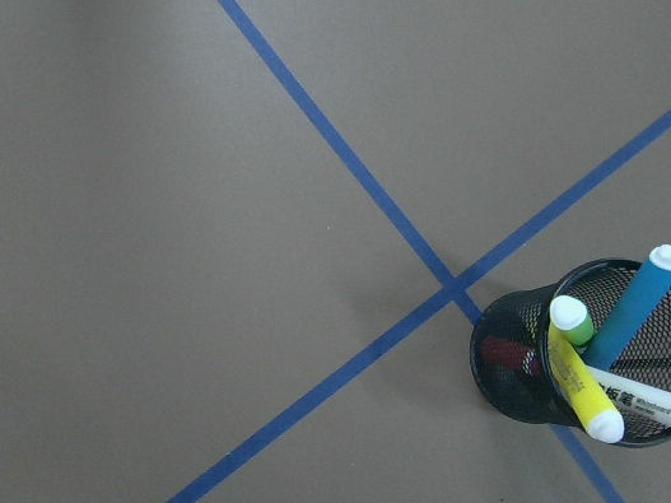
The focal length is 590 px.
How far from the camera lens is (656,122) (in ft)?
1.41

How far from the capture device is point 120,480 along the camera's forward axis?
33.1 cm

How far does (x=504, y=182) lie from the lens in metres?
0.40

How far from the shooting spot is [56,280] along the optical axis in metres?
0.35

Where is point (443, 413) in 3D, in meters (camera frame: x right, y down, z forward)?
(0.066, 0.099, 0.365)

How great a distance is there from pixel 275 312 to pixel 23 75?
220 mm

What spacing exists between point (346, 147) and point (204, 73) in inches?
4.16

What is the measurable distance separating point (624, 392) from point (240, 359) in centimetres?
20.7

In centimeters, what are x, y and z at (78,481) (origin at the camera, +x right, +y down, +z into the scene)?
(-14.5, 13.0, 32.7)

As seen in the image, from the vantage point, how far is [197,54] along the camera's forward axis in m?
0.39

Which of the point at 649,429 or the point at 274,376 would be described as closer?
the point at 649,429

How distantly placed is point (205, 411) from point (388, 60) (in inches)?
10.24

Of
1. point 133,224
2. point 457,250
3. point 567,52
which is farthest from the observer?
point 567,52

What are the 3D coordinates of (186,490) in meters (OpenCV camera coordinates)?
(-0.085, 0.137, 0.335)

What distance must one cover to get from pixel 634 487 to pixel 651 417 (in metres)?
0.13

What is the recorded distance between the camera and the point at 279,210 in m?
0.38

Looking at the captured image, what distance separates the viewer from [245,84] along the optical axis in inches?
15.32

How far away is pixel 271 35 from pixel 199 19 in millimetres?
49

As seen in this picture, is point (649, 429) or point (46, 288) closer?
point (649, 429)

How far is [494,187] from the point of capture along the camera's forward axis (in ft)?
1.31

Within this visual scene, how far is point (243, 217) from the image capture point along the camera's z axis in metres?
0.37

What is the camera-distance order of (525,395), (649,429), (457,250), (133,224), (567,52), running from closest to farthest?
(649,429), (525,395), (133,224), (457,250), (567,52)

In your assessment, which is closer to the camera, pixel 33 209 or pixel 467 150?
pixel 33 209
